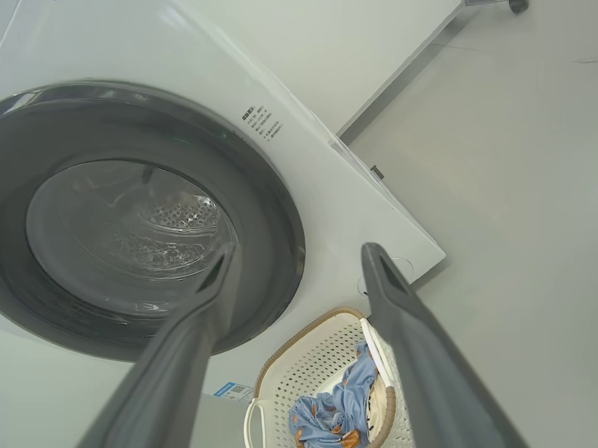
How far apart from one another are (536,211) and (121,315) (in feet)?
2.437

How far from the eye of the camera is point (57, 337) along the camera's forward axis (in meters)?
0.467

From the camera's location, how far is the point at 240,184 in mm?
388

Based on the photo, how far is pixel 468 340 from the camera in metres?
0.494

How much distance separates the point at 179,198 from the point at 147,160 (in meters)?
0.090

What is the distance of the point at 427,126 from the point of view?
864mm

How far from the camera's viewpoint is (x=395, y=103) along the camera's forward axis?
1052 mm

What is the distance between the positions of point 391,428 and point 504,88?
765mm

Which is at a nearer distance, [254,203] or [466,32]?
[254,203]

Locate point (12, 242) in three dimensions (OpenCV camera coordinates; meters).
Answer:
(-0.398, 0.025, 0.397)

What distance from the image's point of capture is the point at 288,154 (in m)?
0.415

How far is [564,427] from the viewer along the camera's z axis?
354mm

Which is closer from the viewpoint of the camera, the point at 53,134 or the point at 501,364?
the point at 53,134

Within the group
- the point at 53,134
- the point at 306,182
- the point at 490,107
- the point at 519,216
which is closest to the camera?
the point at 53,134

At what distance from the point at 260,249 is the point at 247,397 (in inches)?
18.59

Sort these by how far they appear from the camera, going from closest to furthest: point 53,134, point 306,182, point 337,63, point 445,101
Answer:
point 53,134 < point 306,182 < point 445,101 < point 337,63

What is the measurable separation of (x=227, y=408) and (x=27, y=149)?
32.08 inches

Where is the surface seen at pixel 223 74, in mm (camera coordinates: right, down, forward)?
(-87, -169, 353)

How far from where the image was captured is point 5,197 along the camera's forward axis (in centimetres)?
35.7

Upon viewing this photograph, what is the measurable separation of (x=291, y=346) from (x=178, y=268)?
26.5 centimetres

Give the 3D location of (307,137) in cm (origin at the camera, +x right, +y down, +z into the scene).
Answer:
(0.9, -11.3, 40.8)

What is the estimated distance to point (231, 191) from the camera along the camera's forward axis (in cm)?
40.0

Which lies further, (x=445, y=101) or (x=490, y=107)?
(x=445, y=101)
